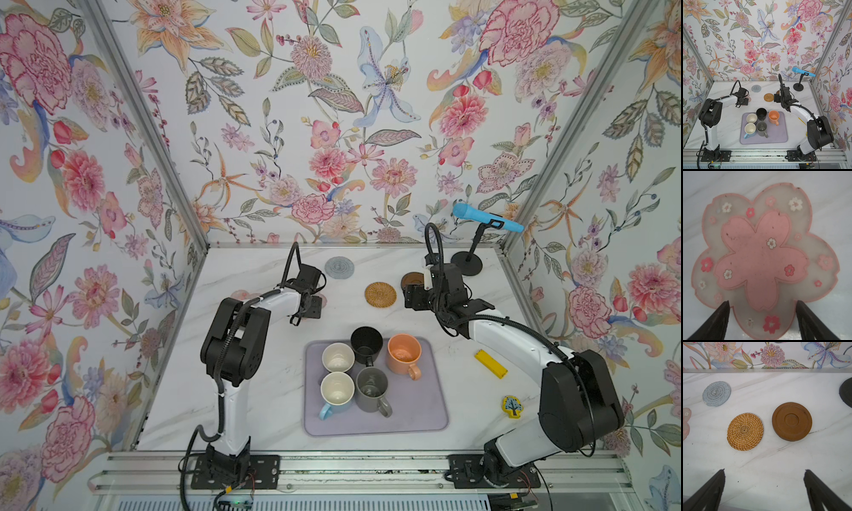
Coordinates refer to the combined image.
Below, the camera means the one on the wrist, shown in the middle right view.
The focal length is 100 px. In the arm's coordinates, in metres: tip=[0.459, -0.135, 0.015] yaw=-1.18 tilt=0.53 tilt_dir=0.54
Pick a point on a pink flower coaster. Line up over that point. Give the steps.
Pink flower coaster: at (765, 258)
Where the gripper would land: (763, 304)
Offset right in the picture ≈ 0.003 m
Offset up in the picture ≈ 0.045 m
Picture right, in the arm's axes = (cos(yaw), sin(yaw)) = (cos(-1.18), sin(-1.18)) = (0.381, -0.925)
Picture up, in the arm's axes = (-sin(yaw), cos(yaw)) = (0.925, 0.381)
Move = offset right * picture right + offset up * picture up = 0.003 * (0.381, -0.925) + 0.045 * (0.925, 0.381) = (0.043, 0.014) m
Target = tip + move = (0.459, -0.135) + (0.043, 0.014) = (0.502, -0.121) m
Distance to move = sqrt(0.043^2 + 0.014^2) = 0.045 m
Already lined up (within 0.02 m)? 0.045 >= 0.02, so no
